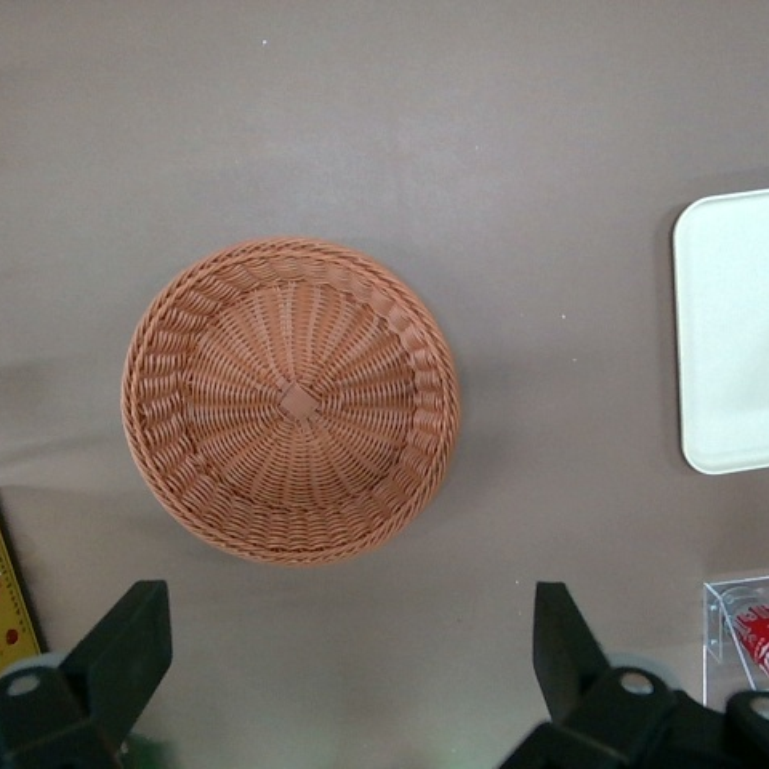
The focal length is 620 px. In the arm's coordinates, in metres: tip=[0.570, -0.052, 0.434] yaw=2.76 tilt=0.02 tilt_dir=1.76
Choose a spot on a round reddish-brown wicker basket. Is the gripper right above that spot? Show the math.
Round reddish-brown wicker basket: at (290, 393)
Going straight down, the gripper lands at: (382, 367)
Gap right in the image ≈ -0.085 m
Gap up in the image ≈ -0.023 m
Image right, in the arm's axes = (cos(yaw), sin(yaw)) = (cos(2.76), sin(2.76)) = (-0.928, 0.372)
Image up, in the arm's axes = (-sin(yaw), cos(yaw)) = (-0.372, -0.928)
Move = gap right × image right + gap up × image up = -0.085 × (-0.928, 0.372) + (-0.023) × (-0.372, -0.928) = (0.087, -0.010) m
Target = tip + move = (0.570, -0.052) + (0.087, -0.010) = (0.657, -0.062) m
Length of the move = √(0.087² + (-0.010)²) = 0.088 m
Lined up (within 0.02 m)? 0.088 ≥ 0.02, so no
